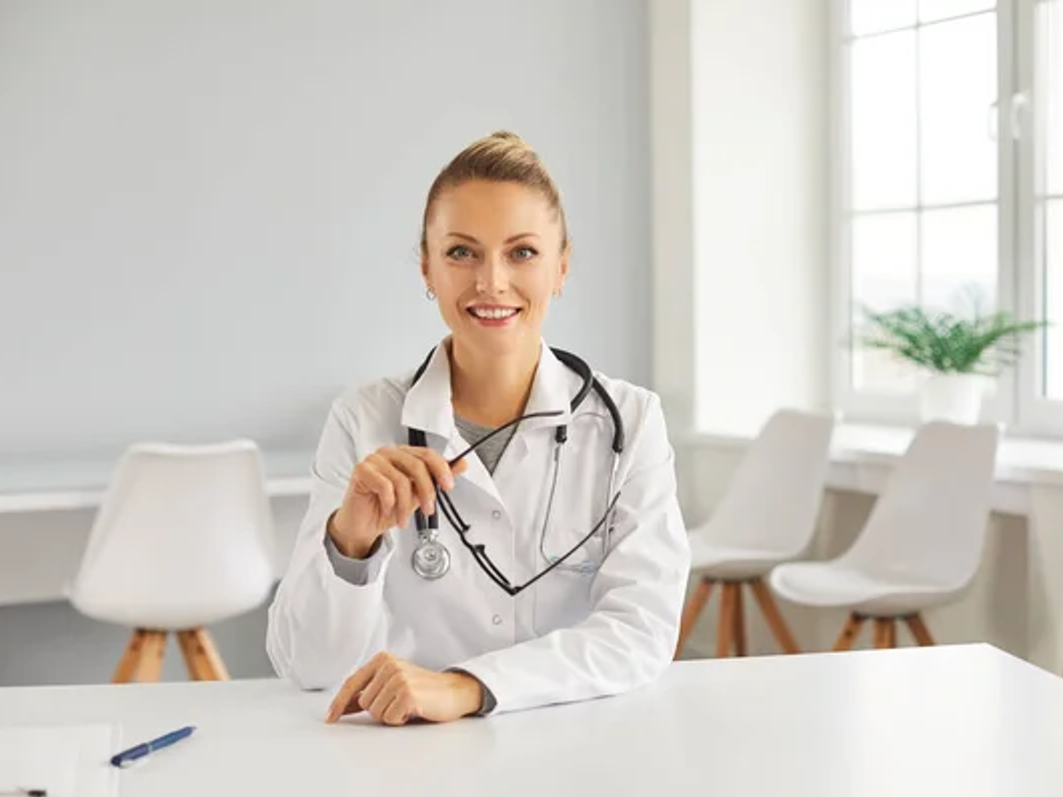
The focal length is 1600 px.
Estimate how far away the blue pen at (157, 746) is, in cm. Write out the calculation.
Opposite edges: (110, 763), (195, 728)
Actual span parallel to the image plane ≈ 8.7 cm
Span in pixels = √((195 - 110)² + (763 - 728)²) = 92 px
Depth = focal length · actual span / span in pixels = 1600 · 8.7 / 92 = 151.3 cm
